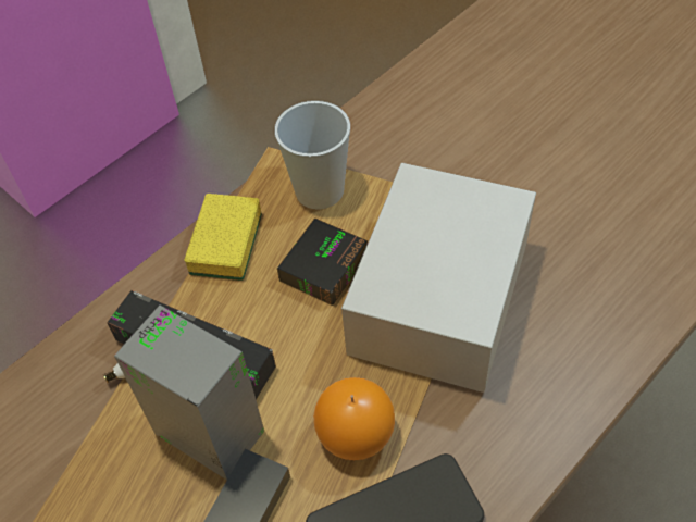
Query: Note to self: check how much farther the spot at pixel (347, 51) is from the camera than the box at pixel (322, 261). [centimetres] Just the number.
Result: 150.0
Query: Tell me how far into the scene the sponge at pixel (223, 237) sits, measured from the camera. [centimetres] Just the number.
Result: 101.4
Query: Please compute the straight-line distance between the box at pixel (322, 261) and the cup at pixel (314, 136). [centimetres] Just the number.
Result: 16.4
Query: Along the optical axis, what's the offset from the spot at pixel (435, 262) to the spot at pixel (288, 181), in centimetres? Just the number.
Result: 19.7
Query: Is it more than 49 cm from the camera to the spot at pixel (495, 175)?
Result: yep
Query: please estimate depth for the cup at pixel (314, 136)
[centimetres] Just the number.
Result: 105.8
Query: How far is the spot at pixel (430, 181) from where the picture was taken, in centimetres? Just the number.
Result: 96.6
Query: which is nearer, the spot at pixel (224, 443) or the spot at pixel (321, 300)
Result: spot at pixel (224, 443)
